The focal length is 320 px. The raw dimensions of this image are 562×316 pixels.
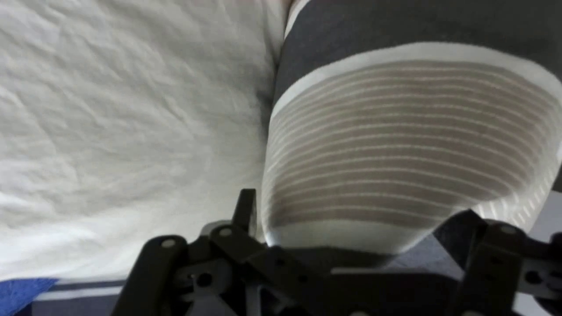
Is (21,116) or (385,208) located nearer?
(385,208)

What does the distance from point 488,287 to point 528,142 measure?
0.08 meters

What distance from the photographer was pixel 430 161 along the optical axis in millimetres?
125

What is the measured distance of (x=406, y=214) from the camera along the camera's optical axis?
0.397 feet

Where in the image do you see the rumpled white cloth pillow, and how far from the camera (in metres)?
(141,140), 0.194 metres

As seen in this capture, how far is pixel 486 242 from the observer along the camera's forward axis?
4.09 inches

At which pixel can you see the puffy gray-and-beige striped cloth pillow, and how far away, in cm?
(400, 145), 13.0 cm

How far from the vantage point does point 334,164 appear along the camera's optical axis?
0.445 ft

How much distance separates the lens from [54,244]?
0.603 feet

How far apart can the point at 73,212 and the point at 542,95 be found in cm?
23.8

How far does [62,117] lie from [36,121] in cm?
1.1

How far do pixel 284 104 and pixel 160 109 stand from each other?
7.7 cm

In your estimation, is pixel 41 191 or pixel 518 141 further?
pixel 41 191

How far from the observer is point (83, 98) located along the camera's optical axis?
0.17m

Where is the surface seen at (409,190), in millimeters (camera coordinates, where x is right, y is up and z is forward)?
(48, -12, 122)

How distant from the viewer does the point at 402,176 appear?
0.408 feet

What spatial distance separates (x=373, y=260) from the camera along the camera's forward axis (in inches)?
4.87

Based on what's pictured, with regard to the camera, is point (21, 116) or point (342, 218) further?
point (21, 116)

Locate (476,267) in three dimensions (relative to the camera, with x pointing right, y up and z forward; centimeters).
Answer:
(5.3, -3.0, 8.9)
